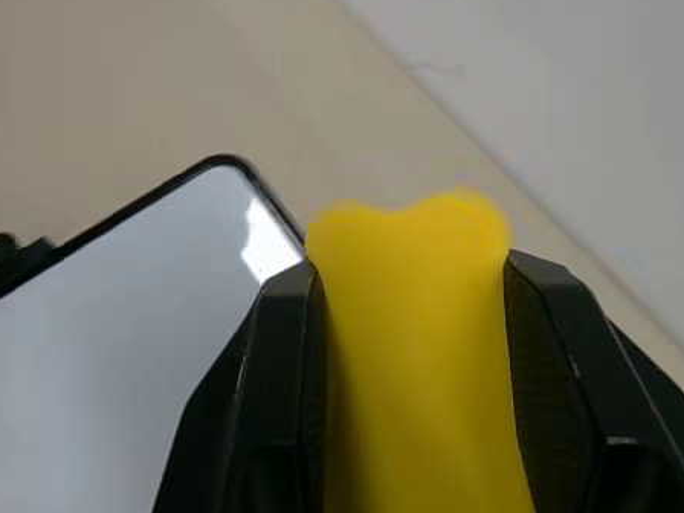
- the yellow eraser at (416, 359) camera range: 8.8 centimeters
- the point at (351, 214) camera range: 9.6 centimeters
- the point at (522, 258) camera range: 9.2 centimeters
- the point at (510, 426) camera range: 8.6 centimeters
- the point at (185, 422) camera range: 6.6 centimeters
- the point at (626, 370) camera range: 6.7 centimeters
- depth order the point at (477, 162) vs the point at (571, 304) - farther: the point at (477, 162)
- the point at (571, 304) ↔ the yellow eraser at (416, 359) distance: 2.3 centimeters
